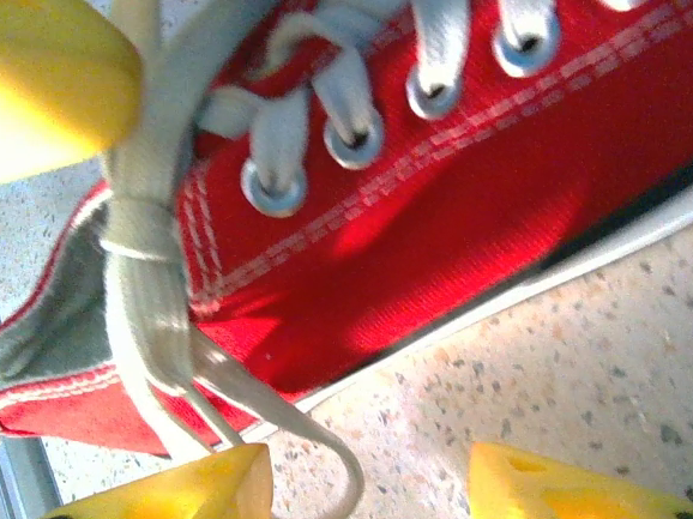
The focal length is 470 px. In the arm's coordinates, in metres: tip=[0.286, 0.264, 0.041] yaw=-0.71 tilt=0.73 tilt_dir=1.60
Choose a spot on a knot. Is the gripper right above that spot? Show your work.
Knot: pixel (140, 233)
Going straight down, the gripper lands at: (432, 433)
Error right in the picture ≈ -0.015 m
Error up in the picture ≈ 0.042 m
Picture right, in the arm's axes = (cos(yaw), sin(yaw)) = (cos(-0.71), sin(-0.71)) = (0.758, -0.652)
Picture up, in the arm's axes = (-sin(yaw), cos(yaw)) = (0.652, 0.758)
Move = error right · picture right + error up · picture up = -0.015 · (0.758, -0.652) + 0.042 · (0.652, 0.758) = (0.016, 0.042) m
Target = tip + move = (0.286, 0.264) + (0.016, 0.042) = (0.302, 0.306) m
Length of the move = √(0.016² + 0.042²) = 0.045 m
Lined up (within 0.02 m)? 0.045 ≥ 0.02, so no
